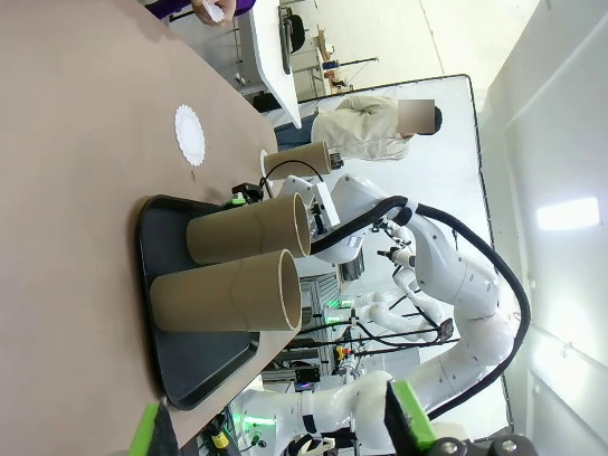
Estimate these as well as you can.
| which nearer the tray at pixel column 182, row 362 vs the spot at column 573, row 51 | The tray at pixel column 182, row 362 |
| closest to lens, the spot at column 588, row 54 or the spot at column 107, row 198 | The spot at column 107, row 198 |
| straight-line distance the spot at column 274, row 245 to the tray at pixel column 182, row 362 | 0.6 ft |
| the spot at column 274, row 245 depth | 1.7 ft |
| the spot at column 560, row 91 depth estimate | 8.4 ft |
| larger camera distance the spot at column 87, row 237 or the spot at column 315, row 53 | The spot at column 315, row 53 |
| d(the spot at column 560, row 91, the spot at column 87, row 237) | 10.8 ft |
